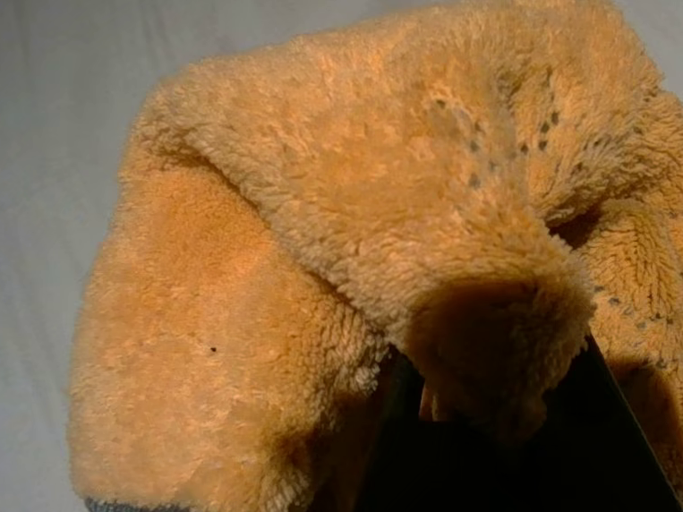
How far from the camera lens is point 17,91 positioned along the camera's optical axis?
0.209 m

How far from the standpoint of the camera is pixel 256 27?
0.196m

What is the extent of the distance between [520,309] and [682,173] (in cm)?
5.8

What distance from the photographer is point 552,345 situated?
0.252 ft

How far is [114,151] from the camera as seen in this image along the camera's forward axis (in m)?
0.192

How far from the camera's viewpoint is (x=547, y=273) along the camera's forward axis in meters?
0.075

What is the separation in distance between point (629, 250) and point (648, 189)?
14 millimetres

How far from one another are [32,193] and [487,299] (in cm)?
16.3

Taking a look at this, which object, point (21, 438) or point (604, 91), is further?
point (21, 438)

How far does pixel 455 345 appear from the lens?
0.078 meters

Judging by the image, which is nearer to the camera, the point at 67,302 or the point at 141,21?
the point at 67,302

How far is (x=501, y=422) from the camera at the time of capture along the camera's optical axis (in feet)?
0.256

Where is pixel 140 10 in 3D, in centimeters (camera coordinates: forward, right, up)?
(20.9, -6.6, 8.2)

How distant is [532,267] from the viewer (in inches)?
2.96

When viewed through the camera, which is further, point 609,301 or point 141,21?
point 141,21

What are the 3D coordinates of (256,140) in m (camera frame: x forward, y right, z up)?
(0.091, -0.012, 0.017)

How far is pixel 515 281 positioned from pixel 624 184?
4.4 cm

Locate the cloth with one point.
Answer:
(361, 236)
